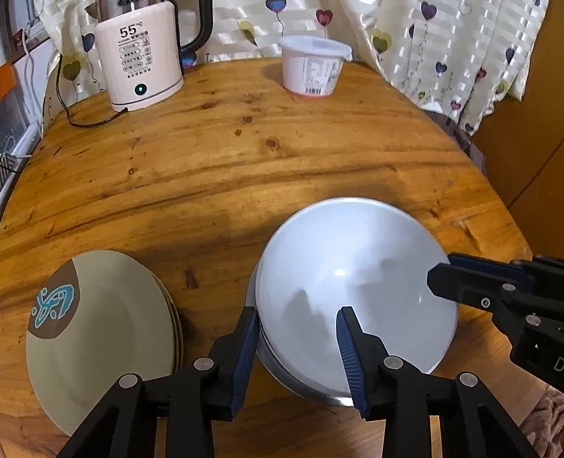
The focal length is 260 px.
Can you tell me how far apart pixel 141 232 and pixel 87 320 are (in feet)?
0.33

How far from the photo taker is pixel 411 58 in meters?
0.61

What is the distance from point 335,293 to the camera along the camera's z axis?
15.9cm

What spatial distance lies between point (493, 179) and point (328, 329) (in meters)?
1.06

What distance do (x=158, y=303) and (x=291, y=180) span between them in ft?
0.58

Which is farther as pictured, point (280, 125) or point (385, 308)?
point (280, 125)

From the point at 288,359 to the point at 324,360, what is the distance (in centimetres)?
3.1

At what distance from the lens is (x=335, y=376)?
113 millimetres

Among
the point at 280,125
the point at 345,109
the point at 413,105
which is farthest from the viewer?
the point at 413,105

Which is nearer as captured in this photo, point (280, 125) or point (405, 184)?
point (405, 184)

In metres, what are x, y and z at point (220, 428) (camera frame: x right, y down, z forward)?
(-0.046, 0.138, 0.137)

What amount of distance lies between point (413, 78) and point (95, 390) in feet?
3.34

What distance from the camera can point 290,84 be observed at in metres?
0.38

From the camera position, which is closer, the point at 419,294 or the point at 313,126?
the point at 419,294

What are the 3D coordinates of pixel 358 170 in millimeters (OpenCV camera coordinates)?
(88, -69, 287)

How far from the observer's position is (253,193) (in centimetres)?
25.5

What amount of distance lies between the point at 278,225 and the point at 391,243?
11.0 centimetres

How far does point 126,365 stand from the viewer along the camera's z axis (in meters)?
0.13

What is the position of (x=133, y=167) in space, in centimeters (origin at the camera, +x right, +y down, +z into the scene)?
(-18.2, -7.9, 27.3)

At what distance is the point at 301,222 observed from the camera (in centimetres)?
14.5

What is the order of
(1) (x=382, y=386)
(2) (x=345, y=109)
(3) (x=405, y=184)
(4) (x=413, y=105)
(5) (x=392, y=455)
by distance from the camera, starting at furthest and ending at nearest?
(4) (x=413, y=105), (2) (x=345, y=109), (3) (x=405, y=184), (1) (x=382, y=386), (5) (x=392, y=455)

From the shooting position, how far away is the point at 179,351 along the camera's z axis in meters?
0.15

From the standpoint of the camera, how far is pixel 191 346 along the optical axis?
6.69 inches
